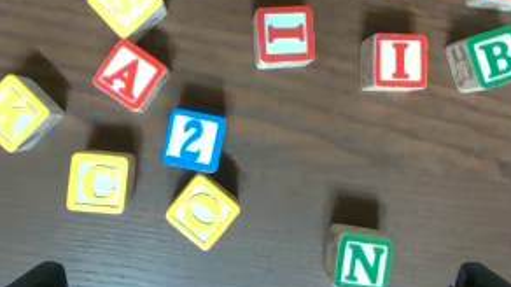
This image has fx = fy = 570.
**Question:** i wonder if the yellow cube at x=202, y=214 is wider than 2.3 inches
(Y/N)
**Answer:** N

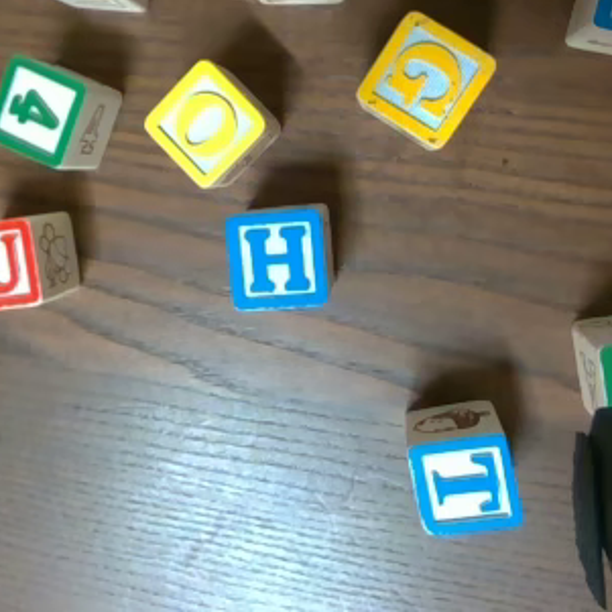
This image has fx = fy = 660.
**Question:** i wonder if the block at x=432, y=72 is wider than 2 inches
(Y/N)
**Answer:** N

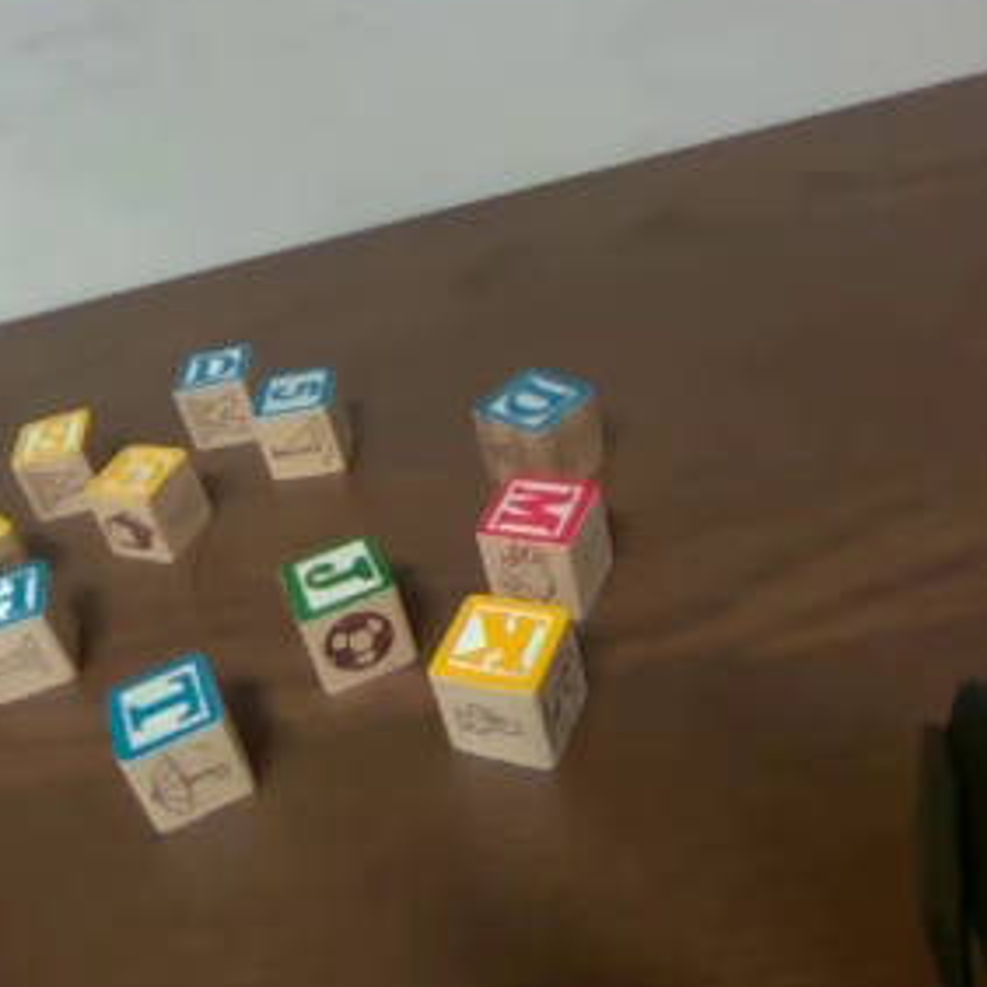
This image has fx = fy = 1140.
**Question:** i wonder if the small pale wooden cube at x=152, y=509 is wider than 2 inches
(Y/N)
**Answer:** N

